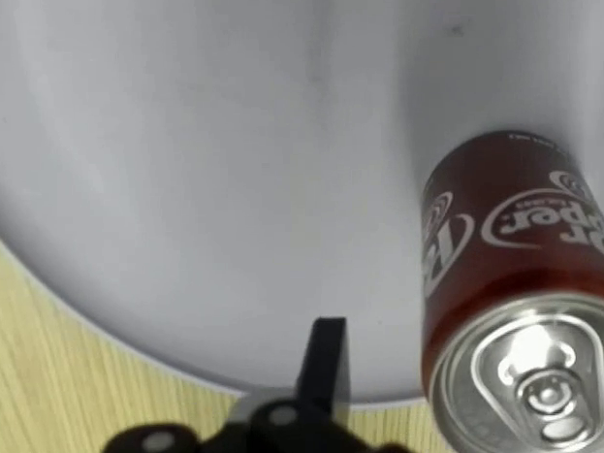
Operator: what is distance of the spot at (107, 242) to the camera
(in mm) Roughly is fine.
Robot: 272
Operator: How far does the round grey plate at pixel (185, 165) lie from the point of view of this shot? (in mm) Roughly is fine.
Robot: 256
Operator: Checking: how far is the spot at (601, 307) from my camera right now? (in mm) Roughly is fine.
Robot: 141
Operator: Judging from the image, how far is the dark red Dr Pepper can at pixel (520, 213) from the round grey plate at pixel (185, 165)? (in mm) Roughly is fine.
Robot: 129
